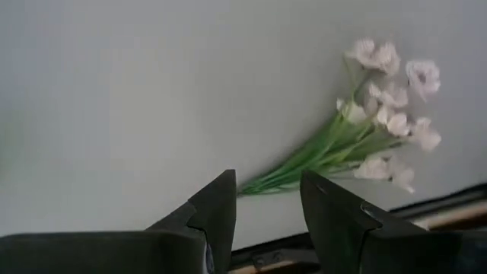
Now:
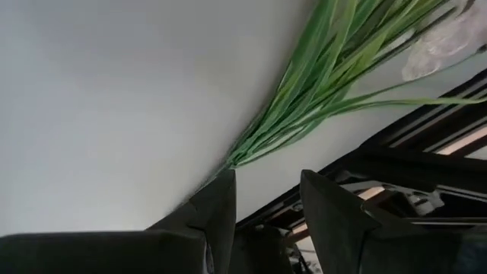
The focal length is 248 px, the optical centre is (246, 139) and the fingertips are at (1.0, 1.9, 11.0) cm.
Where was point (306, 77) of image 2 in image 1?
[306, 155]
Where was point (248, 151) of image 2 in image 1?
[256, 187]
